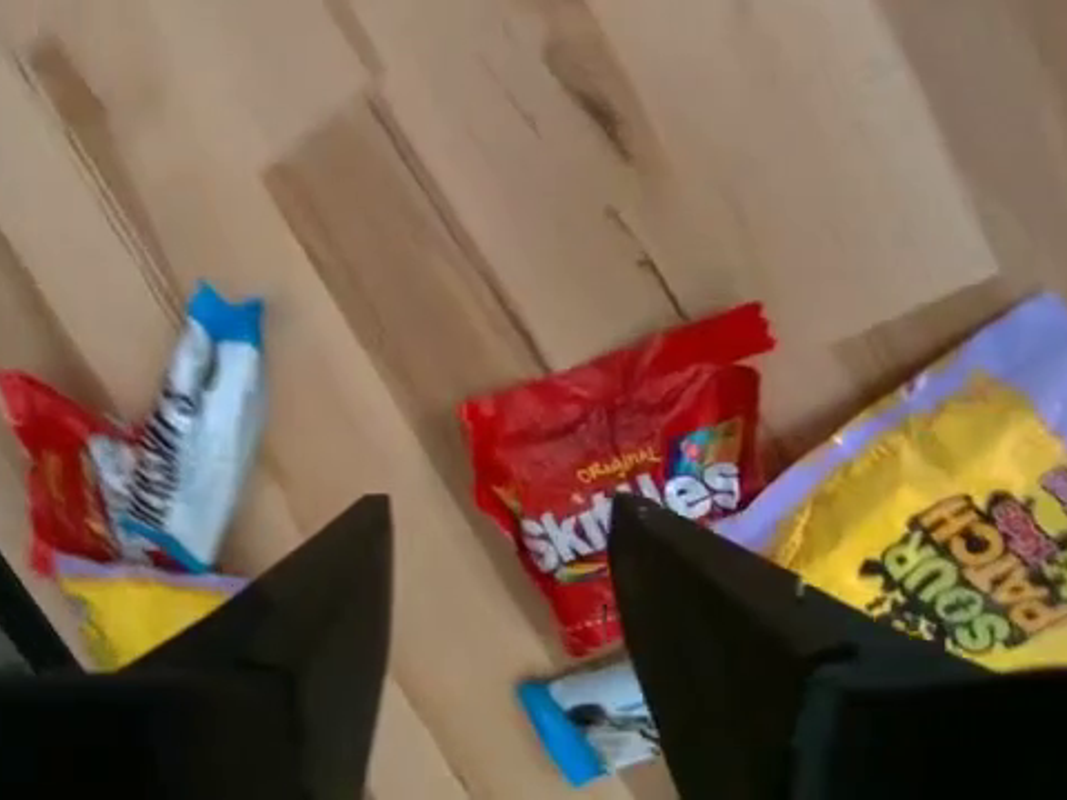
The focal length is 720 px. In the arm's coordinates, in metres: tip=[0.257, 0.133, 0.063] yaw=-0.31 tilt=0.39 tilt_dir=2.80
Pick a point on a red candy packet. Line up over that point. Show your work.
Red candy packet: at (634, 423)
Where the gripper would land: (601, 384)
Gap right in the image ~ 0.009 m
Gap up in the image ~ -0.008 m
Image right, in the arm's axes = (cos(yaw), sin(yaw)) = (cos(-0.31), sin(-0.31)) = (0.952, -0.305)
Image up, in the arm's axes = (-sin(yaw), cos(yaw)) = (0.305, 0.952)
Move = gap right * image right + gap up * image up = 0.009 * (0.952, -0.305) + (-0.008) * (0.305, 0.952) = (0.006, -0.010) m
Target = tip + move = (0.257, 0.133) + (0.006, -0.010) = (0.263, 0.123) m
Length of the move = sqrt(0.006**2 + (-0.010)**2) = 0.012 m
Lined up before the move (within 0.02 m)? 0.012 < 0.02, so yes
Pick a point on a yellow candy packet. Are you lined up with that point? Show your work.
Yellow candy packet: at (954, 518)
Where the gripper would land: (601, 384)
Gap right in the image ~ 0.076 m
Gap up in the image ~ -0.020 m
Image right, in the arm's axes = (cos(yaw), sin(yaw)) = (cos(-0.31), sin(-0.31)) = (0.952, -0.305)
Image up, in the arm's axes = (-sin(yaw), cos(yaw)) = (0.305, 0.952)
Move = gap right * image right + gap up * image up = 0.076 * (0.952, -0.305) + (-0.020) * (0.305, 0.952) = (0.066, -0.042) m
Target = tip + move = (0.257, 0.133) + (0.066, -0.042) = (0.323, 0.091) m
Length of the move = sqrt(0.066**2 + (-0.042)**2) = 0.078 m
Lined up (within 0.02 m)? 0.078 >= 0.02, so no
